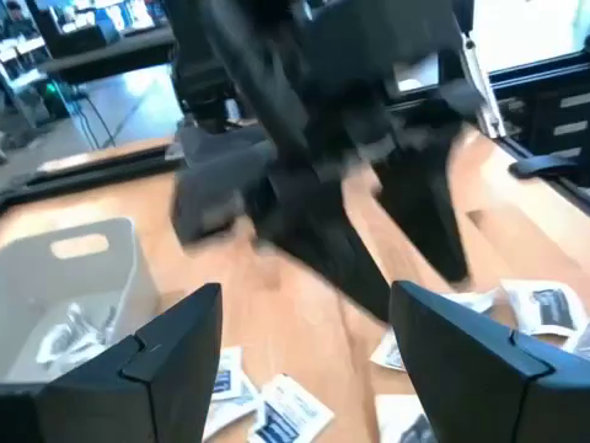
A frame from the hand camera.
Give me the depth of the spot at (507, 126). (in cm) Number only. 62.9
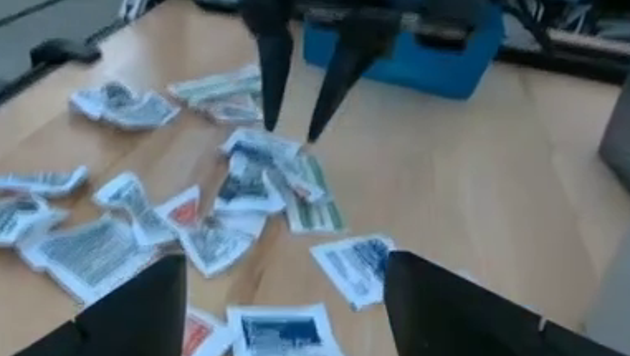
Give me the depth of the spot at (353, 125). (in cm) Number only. 45.1
